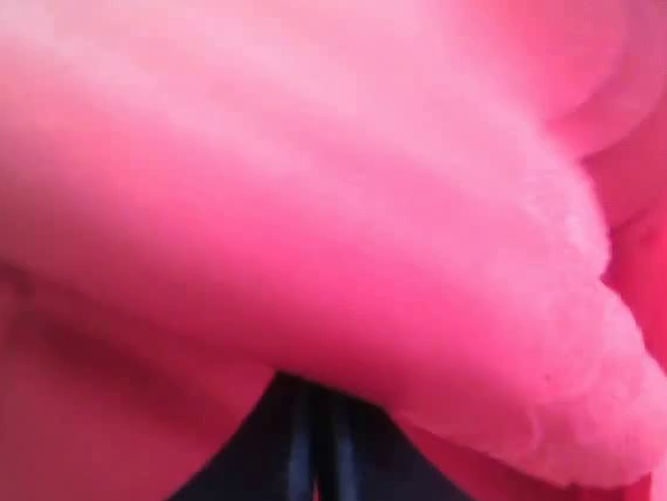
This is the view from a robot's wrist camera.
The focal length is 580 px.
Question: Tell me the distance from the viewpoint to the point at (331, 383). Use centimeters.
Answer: 10.0

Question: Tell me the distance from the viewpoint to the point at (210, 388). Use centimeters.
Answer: 14.4

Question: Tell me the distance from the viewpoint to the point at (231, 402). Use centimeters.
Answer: 14.6

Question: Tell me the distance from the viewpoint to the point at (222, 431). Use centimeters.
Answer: 14.5

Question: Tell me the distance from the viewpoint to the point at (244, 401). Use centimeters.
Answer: 14.7

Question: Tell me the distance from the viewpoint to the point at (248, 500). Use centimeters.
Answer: 6.7

